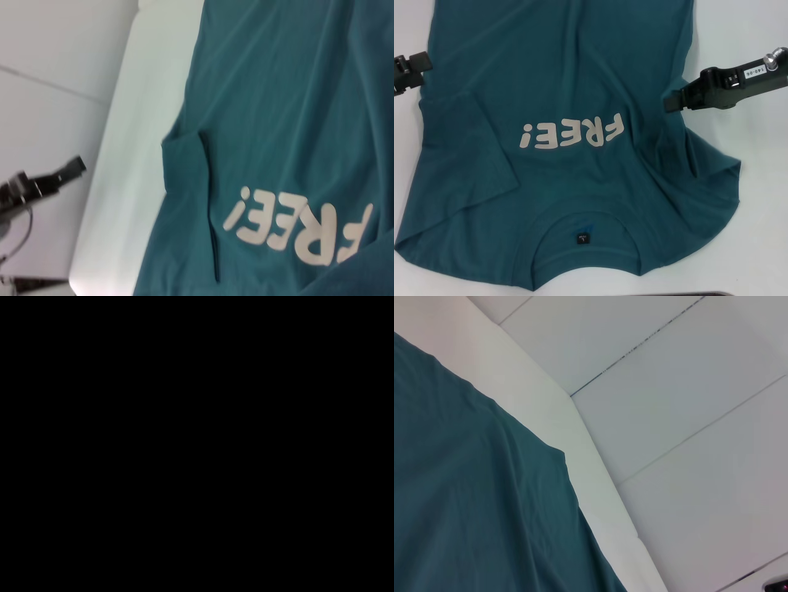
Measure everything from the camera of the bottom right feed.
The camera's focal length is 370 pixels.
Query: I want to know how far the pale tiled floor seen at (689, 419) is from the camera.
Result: 1.104 m
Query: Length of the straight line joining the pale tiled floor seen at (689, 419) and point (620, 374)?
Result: 0.302 m
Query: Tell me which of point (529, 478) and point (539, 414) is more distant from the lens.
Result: Point (539, 414)
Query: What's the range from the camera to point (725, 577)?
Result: 0.916 m
